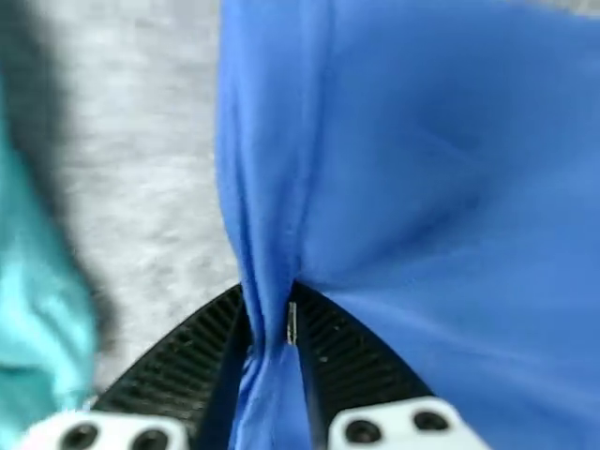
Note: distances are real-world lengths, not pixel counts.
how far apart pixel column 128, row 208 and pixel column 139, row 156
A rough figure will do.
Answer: 16 mm.
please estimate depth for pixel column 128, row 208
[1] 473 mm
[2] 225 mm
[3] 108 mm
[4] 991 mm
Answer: [3]
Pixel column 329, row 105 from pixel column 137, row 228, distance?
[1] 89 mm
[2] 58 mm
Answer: [2]
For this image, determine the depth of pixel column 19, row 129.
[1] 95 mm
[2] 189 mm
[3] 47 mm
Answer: [1]
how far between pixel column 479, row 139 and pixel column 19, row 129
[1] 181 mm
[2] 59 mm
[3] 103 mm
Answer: [3]
